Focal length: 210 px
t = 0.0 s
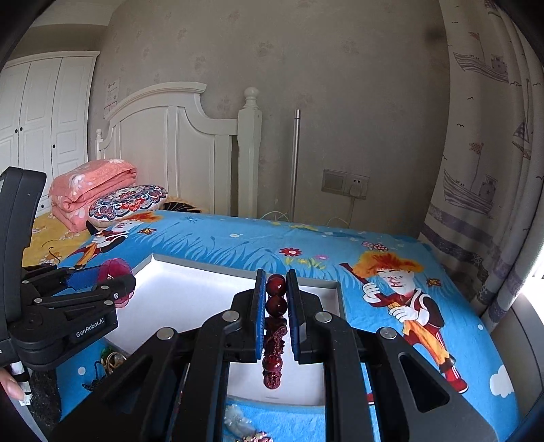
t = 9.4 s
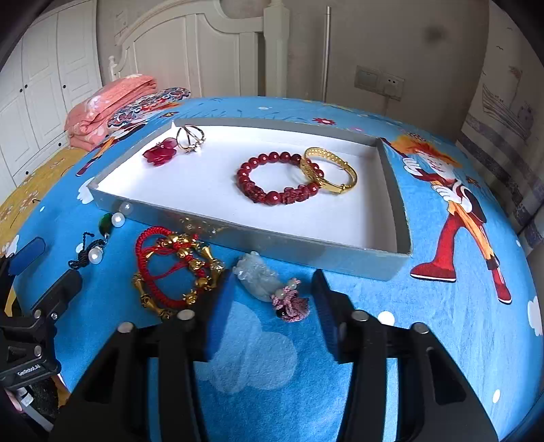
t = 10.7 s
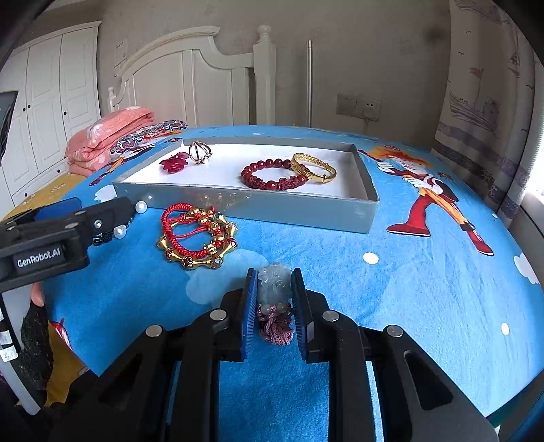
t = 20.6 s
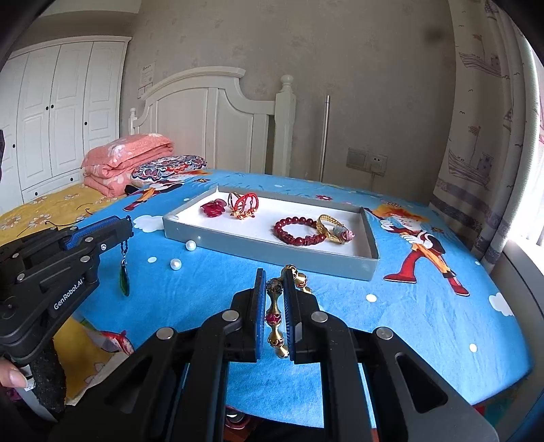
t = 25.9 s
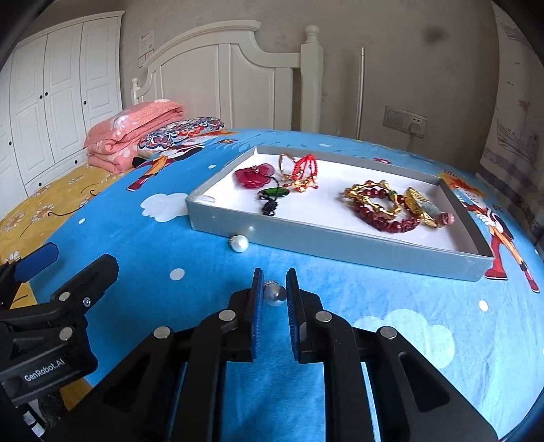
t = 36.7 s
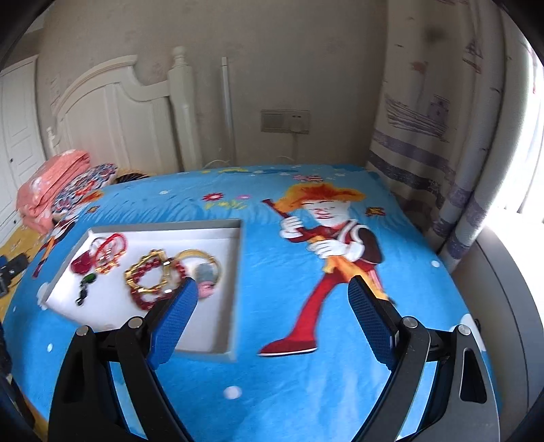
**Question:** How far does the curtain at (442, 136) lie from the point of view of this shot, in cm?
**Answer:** It's about 31.1cm away.

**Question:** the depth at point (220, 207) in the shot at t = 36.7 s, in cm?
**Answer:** Its depth is about 35.1cm.

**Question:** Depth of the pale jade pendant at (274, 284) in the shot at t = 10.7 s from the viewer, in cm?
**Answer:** That's 10.9cm.

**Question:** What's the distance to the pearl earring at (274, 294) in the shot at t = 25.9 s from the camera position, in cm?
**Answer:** That's 11.2cm.

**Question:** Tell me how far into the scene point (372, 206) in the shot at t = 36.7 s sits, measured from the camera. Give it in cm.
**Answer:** Somewhere near 34.3cm.

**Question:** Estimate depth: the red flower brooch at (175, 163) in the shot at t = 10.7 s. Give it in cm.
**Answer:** That's 26.9cm.

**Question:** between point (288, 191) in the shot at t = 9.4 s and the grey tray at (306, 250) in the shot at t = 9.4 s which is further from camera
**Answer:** Point (288, 191) in the shot at t = 9.4 s is deeper.

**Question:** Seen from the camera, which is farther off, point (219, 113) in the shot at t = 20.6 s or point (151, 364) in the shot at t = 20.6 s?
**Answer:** Point (219, 113) in the shot at t = 20.6 s is further away.

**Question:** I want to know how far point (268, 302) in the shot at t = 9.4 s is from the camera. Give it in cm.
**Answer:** The camera is 12.0cm from point (268, 302) in the shot at t = 9.4 s.

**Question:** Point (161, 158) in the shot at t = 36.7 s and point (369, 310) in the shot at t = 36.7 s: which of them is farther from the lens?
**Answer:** Point (161, 158) in the shot at t = 36.7 s is further away.

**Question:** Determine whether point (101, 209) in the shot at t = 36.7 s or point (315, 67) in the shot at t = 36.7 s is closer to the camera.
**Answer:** Pretty sure it's point (101, 209) in the shot at t = 36.7 s.

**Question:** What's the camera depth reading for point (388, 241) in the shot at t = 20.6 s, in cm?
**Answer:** The camera is 32.0cm from point (388, 241) in the shot at t = 20.6 s.

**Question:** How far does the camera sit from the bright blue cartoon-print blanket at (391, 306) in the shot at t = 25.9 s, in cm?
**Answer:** The depth is 12.4cm.

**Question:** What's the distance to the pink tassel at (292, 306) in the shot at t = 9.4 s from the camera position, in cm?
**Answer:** About 10.7cm from the camera.

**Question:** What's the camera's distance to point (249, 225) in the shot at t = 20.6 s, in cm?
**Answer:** It's roughly 33.6cm from the lens.

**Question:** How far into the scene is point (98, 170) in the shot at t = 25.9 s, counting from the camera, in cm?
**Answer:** The camera is 88.7cm from point (98, 170) in the shot at t = 25.9 s.

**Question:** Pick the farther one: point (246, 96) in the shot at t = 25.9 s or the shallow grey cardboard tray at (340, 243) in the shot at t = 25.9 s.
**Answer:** Point (246, 96) in the shot at t = 25.9 s, by depth.

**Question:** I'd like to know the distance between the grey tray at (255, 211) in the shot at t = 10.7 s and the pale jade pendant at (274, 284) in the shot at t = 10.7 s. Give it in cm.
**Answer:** Looks like 8.3cm.

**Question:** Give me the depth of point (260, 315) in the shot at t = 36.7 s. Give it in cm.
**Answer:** It's roughly 19.4cm from the lens.

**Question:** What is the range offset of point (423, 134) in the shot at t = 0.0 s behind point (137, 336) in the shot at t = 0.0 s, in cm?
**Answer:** Point (423, 134) in the shot at t = 0.0 s sits 39.0cm further back.

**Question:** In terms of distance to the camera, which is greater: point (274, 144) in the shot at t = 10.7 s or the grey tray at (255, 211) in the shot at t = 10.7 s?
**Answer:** That's point (274, 144) in the shot at t = 10.7 s.

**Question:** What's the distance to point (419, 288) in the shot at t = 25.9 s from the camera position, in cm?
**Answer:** I'd say 13.2cm.

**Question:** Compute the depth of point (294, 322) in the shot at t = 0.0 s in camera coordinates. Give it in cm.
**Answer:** 7.4cm from the camera.

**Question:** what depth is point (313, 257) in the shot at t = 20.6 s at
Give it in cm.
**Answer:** Its depth is about 23.1cm.

